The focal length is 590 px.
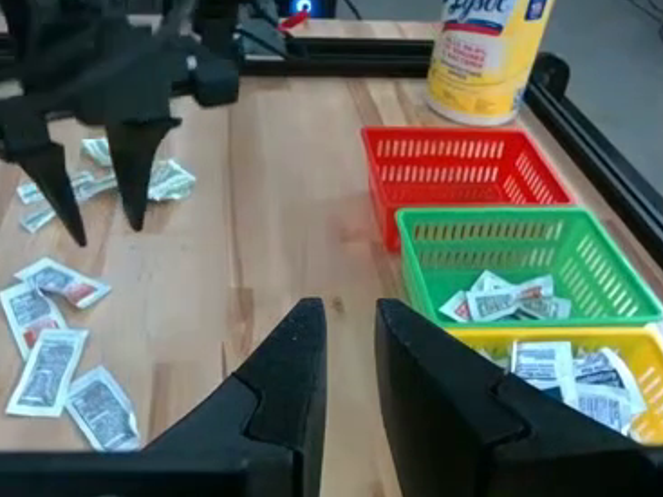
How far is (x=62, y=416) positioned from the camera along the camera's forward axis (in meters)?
0.342

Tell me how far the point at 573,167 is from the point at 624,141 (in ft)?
6.928

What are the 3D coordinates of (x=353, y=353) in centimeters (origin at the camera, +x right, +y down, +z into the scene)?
(1.4, 7.0, 40.0)

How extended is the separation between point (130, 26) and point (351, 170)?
0.964ft

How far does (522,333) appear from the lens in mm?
351

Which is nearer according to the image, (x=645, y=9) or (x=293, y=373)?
(x=293, y=373)

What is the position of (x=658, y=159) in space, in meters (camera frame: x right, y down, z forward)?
(1.296, -0.353, 2.366)

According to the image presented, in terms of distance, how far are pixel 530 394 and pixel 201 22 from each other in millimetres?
660

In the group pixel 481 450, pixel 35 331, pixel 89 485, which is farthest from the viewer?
pixel 35 331

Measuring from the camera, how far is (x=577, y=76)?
9.484 feet

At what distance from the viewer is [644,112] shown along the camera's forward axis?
2668 millimetres

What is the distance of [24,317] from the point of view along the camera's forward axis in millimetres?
390

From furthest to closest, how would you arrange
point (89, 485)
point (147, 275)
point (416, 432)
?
1. point (147, 275)
2. point (416, 432)
3. point (89, 485)

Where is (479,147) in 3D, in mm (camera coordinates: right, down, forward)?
(134, -92, 536)

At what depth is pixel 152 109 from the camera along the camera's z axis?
29.9 centimetres

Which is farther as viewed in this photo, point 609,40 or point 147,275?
point 609,40

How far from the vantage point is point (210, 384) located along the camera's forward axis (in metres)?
0.370

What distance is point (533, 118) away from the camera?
68.1cm

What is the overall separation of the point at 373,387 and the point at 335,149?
28.4cm

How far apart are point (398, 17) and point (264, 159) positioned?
2.781 meters

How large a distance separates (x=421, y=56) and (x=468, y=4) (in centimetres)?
17.1

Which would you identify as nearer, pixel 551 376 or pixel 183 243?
pixel 551 376

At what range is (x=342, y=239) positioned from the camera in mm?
488
